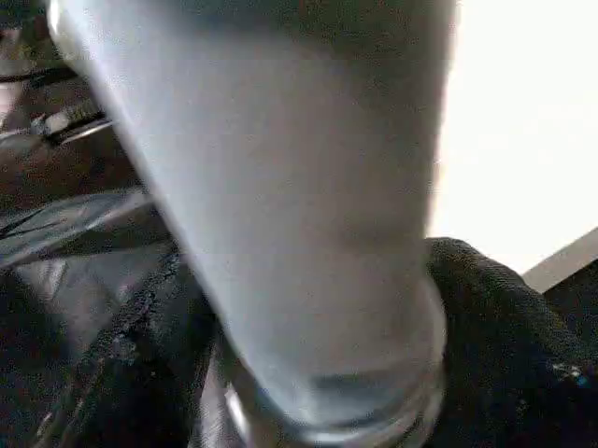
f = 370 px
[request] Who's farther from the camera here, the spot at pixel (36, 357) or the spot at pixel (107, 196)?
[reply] The spot at pixel (107, 196)
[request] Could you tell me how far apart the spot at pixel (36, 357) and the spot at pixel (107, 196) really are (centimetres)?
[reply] 10 centimetres
